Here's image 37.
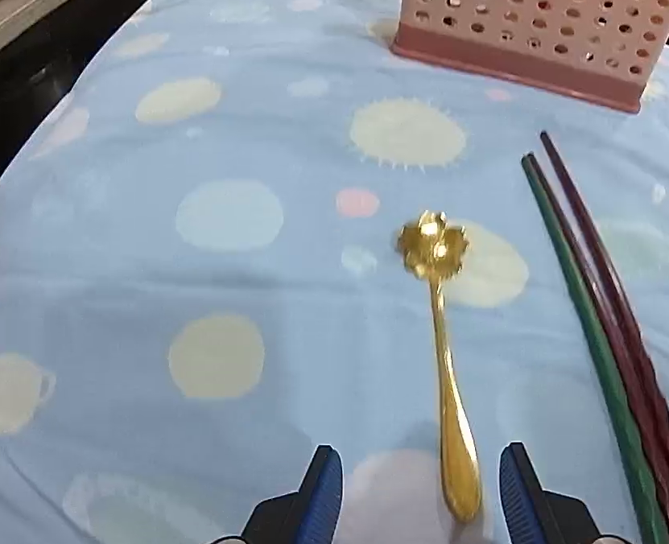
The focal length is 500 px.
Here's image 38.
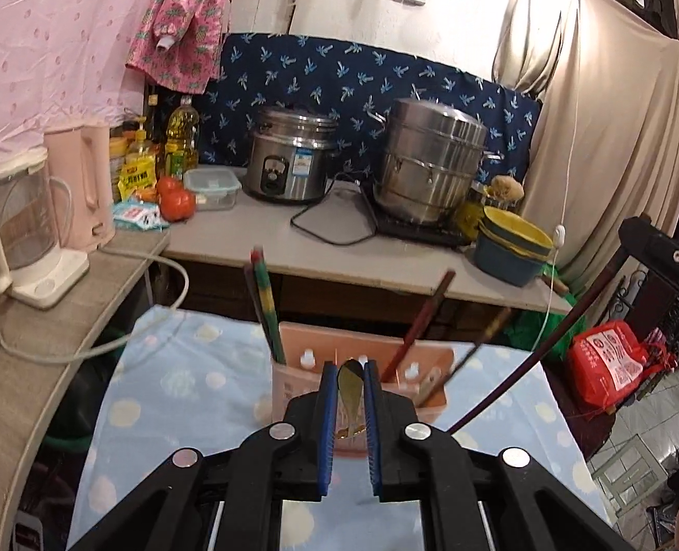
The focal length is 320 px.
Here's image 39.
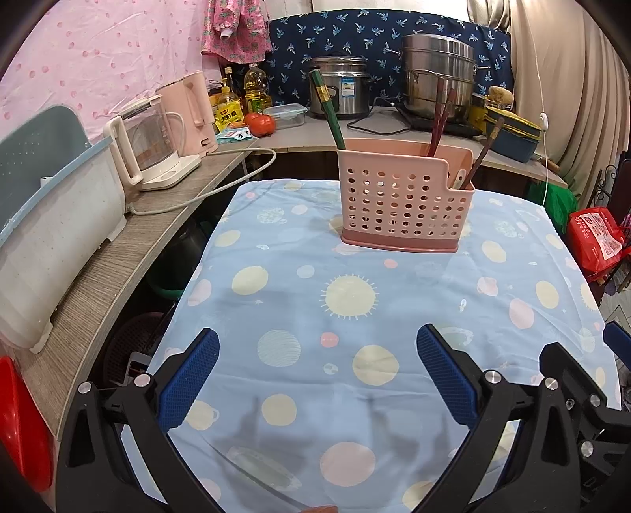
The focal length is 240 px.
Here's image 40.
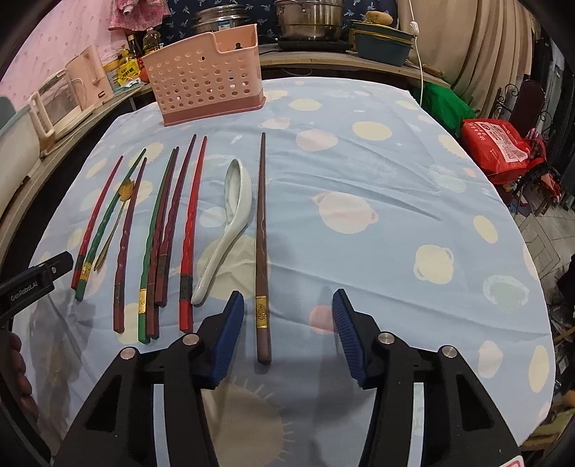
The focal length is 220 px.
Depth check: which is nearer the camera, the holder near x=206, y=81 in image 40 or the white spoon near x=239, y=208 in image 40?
The white spoon
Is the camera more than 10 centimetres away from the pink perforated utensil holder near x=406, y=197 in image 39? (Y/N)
Y
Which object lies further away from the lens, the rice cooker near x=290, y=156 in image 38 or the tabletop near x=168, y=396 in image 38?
The rice cooker
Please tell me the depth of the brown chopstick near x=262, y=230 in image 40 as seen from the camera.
16.4 centimetres
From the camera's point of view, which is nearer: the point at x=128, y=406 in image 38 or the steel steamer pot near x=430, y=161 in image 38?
The point at x=128, y=406 in image 38
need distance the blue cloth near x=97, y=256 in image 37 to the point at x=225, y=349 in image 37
8.1 centimetres
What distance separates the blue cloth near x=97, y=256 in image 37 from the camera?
20.1 centimetres
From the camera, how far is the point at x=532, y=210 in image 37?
22.3 centimetres
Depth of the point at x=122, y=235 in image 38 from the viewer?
54.7 centimetres
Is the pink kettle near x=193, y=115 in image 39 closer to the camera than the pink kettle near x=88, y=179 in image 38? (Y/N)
N
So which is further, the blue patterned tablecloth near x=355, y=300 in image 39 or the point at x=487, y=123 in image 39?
The point at x=487, y=123 in image 39
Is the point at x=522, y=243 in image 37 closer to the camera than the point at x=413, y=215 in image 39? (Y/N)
Y
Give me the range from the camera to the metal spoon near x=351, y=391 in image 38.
12.7 centimetres
